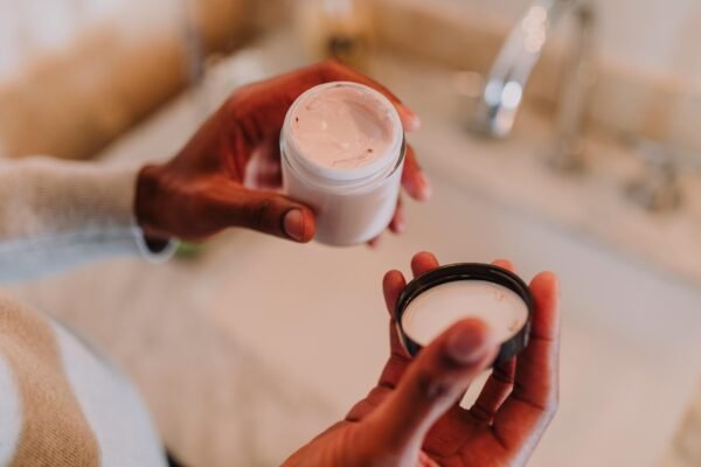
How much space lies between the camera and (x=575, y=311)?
30.2 inches

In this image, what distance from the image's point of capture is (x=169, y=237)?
648 millimetres

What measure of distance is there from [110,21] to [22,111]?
0.17m

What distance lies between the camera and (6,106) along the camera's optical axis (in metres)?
0.87

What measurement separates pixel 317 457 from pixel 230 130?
0.93ft

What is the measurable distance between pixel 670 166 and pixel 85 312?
0.68 meters

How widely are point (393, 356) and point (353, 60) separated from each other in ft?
1.95

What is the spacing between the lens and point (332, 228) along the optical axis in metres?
0.48

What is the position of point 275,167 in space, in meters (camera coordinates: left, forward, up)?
(0.06, 0.58, 0.05)

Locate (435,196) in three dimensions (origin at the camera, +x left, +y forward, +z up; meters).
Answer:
(-0.10, 0.81, 0.04)

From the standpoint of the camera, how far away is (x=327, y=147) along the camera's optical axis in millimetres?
434

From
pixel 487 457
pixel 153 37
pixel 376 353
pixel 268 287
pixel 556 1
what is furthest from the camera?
pixel 153 37

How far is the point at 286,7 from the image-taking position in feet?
3.47

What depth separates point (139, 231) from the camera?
646mm

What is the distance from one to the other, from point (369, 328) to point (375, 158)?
0.76 ft

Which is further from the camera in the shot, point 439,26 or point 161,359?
point 439,26

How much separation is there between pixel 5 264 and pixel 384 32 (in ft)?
2.01

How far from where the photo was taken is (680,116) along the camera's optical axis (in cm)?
82

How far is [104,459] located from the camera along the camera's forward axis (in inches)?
18.2

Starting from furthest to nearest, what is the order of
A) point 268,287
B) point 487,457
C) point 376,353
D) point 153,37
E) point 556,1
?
point 153,37, point 268,287, point 556,1, point 376,353, point 487,457

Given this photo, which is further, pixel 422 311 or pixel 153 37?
pixel 153 37

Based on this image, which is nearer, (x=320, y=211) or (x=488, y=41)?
(x=320, y=211)

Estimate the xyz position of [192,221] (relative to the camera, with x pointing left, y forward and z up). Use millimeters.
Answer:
(132, 586, 10)
